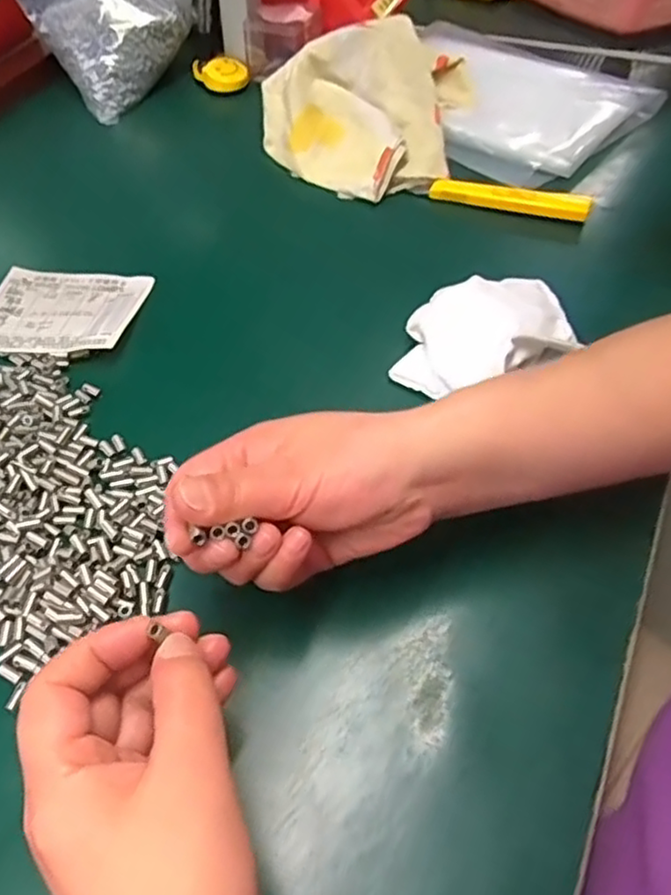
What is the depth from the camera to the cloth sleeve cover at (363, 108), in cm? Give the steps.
Edges: (261, 91), (467, 91)
Physical size across the view ~ 16.7 cm
Size in the image = 467 - 261 = 206 px
Focal length ~ 690 px
Distance from the camera = focal length * physical size / size in the image = 690 * 16.7 / 206 = 55.9 cm
